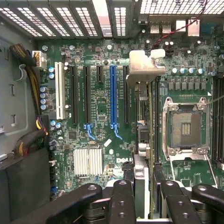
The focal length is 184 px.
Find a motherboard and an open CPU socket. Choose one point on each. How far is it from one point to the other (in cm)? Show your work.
Motherboard: pixel (99, 135), depth ≈ 29.3 cm
Open CPU socket: pixel (186, 123), depth ≈ 29.5 cm
Difference across the image ≈ 14.0 cm
Depth difference = 29.5 - 29.3 = 0.2 cm
Total distance = √(difference across the image² + depth difference²) = √(14.0² + 0.2²) = 14.0 cm
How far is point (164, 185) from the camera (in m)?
0.105
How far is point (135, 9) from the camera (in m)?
0.230
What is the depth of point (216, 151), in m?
0.298
